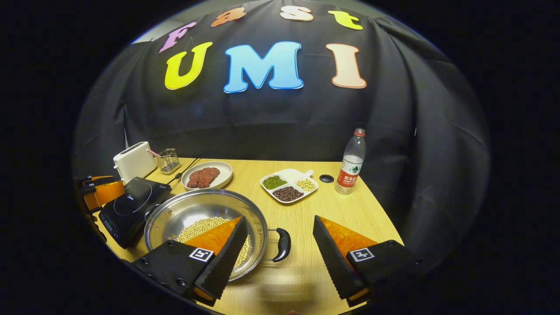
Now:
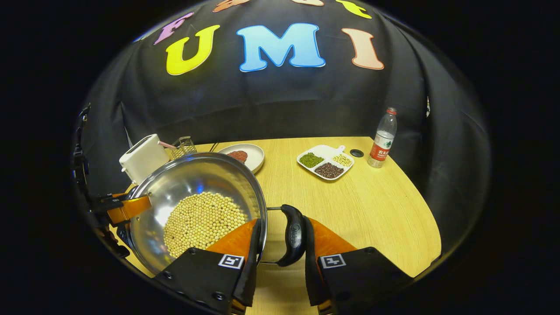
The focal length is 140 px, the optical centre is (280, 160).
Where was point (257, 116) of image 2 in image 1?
[235, 136]
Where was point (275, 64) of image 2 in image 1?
[255, 86]
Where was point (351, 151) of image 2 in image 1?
[321, 176]
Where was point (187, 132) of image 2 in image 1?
[175, 144]
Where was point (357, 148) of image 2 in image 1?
[329, 174]
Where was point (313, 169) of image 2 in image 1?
[272, 192]
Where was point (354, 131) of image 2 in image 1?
[330, 157]
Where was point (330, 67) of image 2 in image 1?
[309, 87]
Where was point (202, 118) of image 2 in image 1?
[189, 133]
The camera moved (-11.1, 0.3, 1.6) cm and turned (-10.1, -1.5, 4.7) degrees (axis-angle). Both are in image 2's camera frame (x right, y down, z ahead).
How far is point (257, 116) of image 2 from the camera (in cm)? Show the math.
In image 1: (235, 136)
Lens distortion: too large to triangulate
Depth by eye ≈ 61.4 cm
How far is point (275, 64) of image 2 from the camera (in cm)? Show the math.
In image 1: (255, 86)
Lens distortion: too large to triangulate
Depth by eye ≈ 45.8 cm
